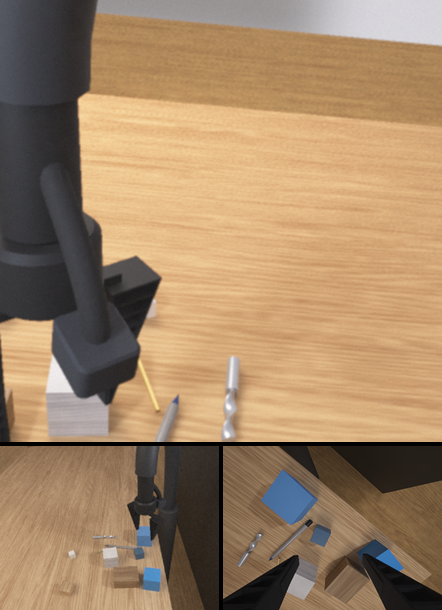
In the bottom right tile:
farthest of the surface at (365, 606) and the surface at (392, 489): The surface at (392, 489)
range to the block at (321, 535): 6.8 in
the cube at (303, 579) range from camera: 6.8 in
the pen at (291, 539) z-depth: 7.6 in
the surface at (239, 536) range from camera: 7.9 in
